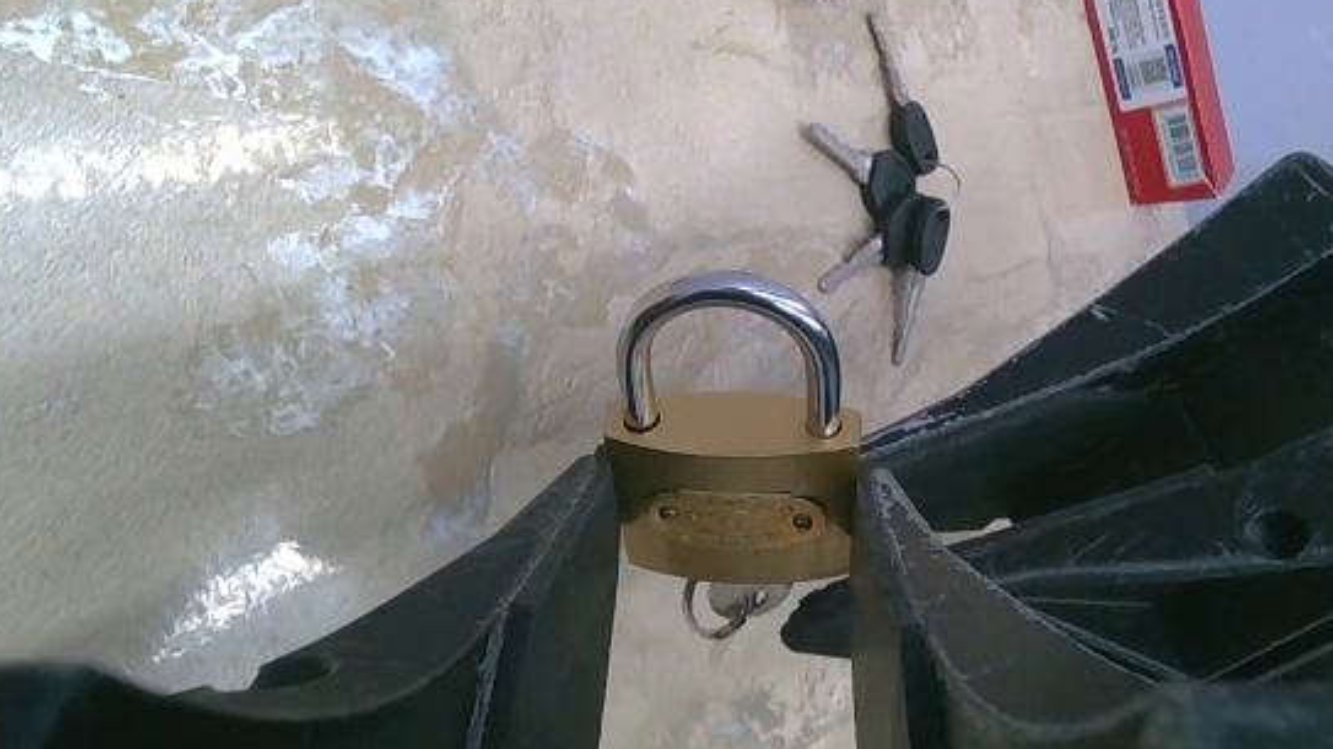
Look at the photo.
(1) Camera-relative depth: does the padlock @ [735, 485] move closer or farther to get to the key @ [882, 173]?
Solution: farther
(2) The padlock wider than 0.6 inches?
Solution: yes
(3) Right or left? Which way must the key be moved for it to appear horizontally centred in the photo?
Solution: left
(4) In the image, should the key move up or down to reach the padlock?
Solution: down
